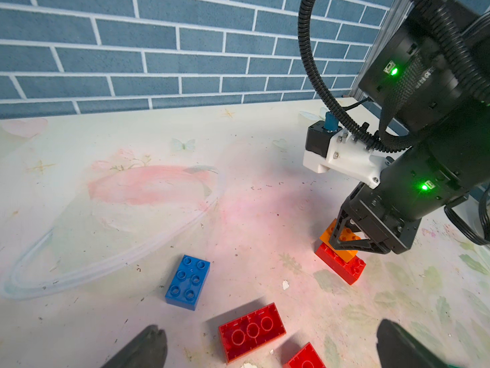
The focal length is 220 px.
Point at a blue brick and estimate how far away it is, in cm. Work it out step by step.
Pixel: (183, 294)
Opposite edges: (173, 277), (202, 287)
Size in the image = √((202 − 173)² + (287 − 277)²) = 31 px
Real size ≈ 3.3 cm
Distance = focal length × real size / size in the image = 220 × 3.3 / 31 = 23.4 cm
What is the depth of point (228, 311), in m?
0.255
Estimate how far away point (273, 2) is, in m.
0.444
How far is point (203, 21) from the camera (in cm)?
40.7
